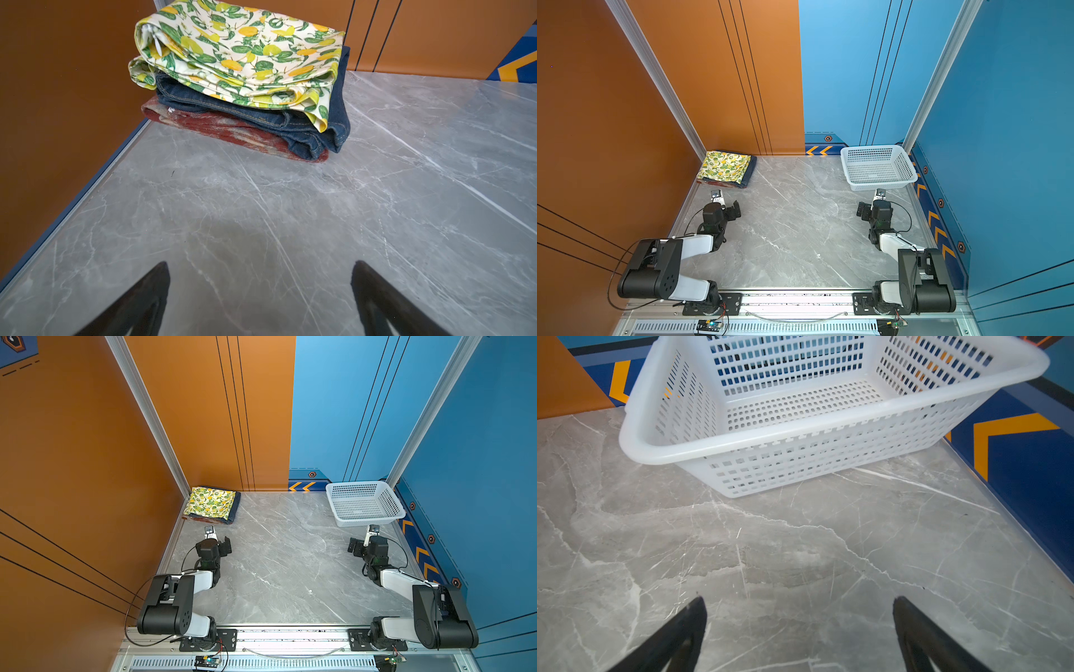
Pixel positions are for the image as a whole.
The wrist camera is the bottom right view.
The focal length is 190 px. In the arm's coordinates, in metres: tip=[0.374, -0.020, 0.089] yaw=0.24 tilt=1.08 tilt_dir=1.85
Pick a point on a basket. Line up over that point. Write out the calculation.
Basket: pixel (799, 432)
Where the gripper would land: (803, 619)
Error right in the image ≈ 0.003 m
Error up in the image ≈ 0.094 m
Image right, in the arm's axes = (cos(yaw), sin(yaw)) = (cos(0.24), sin(0.24)) = (0.971, 0.238)
Image up, in the arm's axes = (-sin(yaw), cos(yaw)) = (-0.238, 0.971)
Move = error right × image right + error up × image up = 0.003 × (0.971, 0.238) + 0.094 × (-0.238, 0.971) = (-0.019, 0.092) m
Target = tip + move = (0.374, -0.020) + (-0.019, 0.092) = (0.355, 0.072) m
Distance to move = √((-0.019)² + 0.092²) = 0.094 m
Lined up to begin with (within 0.02 m)? 0.094 ≥ 0.02, so no
